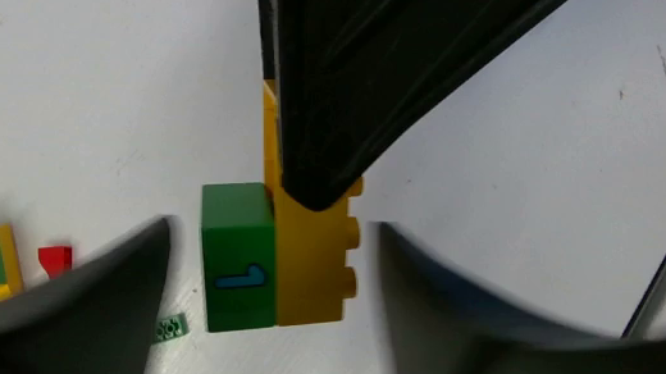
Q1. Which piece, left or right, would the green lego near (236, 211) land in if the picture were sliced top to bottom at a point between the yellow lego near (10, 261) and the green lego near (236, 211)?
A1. right

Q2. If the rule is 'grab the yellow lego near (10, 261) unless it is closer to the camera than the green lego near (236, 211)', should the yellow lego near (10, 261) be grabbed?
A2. yes

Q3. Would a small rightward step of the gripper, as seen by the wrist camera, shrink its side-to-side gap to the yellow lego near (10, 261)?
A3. no

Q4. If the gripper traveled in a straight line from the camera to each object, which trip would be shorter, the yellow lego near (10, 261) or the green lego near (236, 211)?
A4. the green lego

